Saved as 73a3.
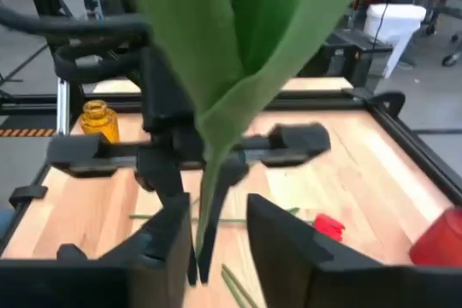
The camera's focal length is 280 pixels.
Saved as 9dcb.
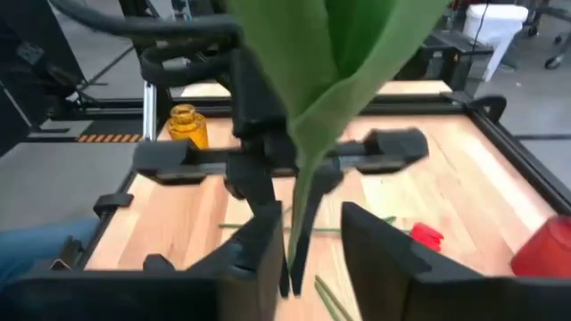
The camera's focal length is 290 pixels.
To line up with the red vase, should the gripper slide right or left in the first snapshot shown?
Right
